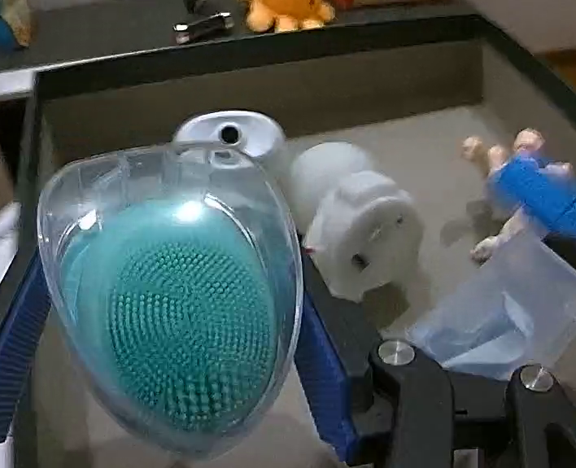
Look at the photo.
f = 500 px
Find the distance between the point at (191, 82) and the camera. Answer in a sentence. That's 251 mm.
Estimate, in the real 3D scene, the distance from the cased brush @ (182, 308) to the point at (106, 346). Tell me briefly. Roughly 17 mm in a straight line.
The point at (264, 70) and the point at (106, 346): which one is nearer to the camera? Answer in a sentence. Pretty sure it's the point at (106, 346).
